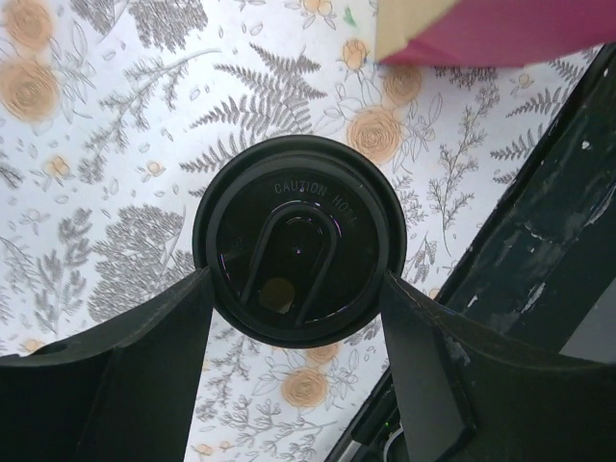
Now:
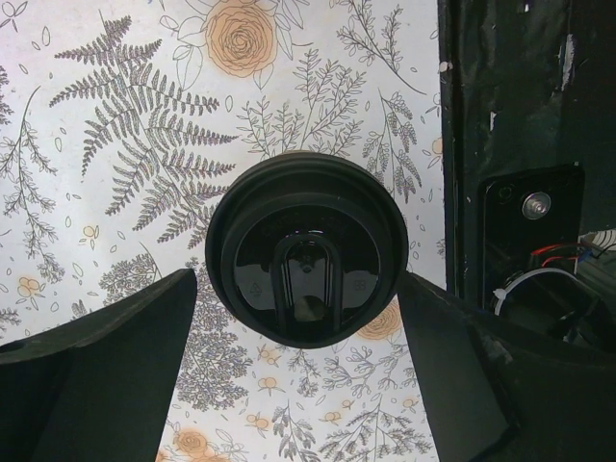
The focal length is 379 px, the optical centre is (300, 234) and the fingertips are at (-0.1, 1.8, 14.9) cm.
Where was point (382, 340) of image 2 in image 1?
[295, 408]
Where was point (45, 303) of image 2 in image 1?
[57, 191]
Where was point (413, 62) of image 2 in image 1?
[457, 231]
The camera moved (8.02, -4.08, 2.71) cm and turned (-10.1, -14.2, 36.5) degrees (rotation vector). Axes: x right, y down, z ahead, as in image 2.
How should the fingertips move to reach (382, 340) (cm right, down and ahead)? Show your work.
Match in image 1: (295, 408)
Lens distortion: small
With the camera's turn undone = (295, 408) rotated by (10.1, 14.2, -36.5) degrees = (468, 284)
Parallax in x = 468 - 382 = 86 px
Pixels from centre = 468 - 300 = 168 px
Depth = (focal length * move right - pixels from centre * move ahead) / parallax = (379 * 8.02 - 168 * 2.71) / 86 = (3039.58 - 455.28) / 86 = 2584.3 / 86 = 30.1 cm
Right of the camera = (x - centre x) * depth / focal length = (382 - 300) * 30.1 / 379 = 6.5 cm
Down from the camera = (y - centre y) * depth / focal length = (340 - 234) * 30.1 / 379 = 8.4 cm
Offset = (right, down, depth) - fingertips = (6.5, 8.4, 30.1) - (-0.1, 1.8, 14.9) = (6.6, 6.6, 15.2) cm
Between the fingers? no
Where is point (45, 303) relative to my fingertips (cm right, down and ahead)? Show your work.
Match in image 1: (57, 191)
Lens distortion: small
With the camera's turn undone = (57, 191) rotated by (10.1, 14.2, -36.5) degrees = (168, 246)
Parallax in x = 168 - 45 = 123 px
Pixels from centre = 168 - 300 = -132 px
Depth = (focal length * move right - pixels from centre * move ahead) / parallax = (379 * 8.02 - (-132) * 2.71) / 123 = (3039.58 - (-357.72)) / 123 = 3397.3 / 123 = 27.6 cm
Right of the camera ≈ -18.8 cm
Down from the camera ≈ 5.1 cm
Offset = (right, down, depth) - fingertips = (-18.8, 5.1, 27.6) - (-0.1, 1.8, 14.9) = (-18.7, 3.3, 12.7) cm
Between the fingers? no
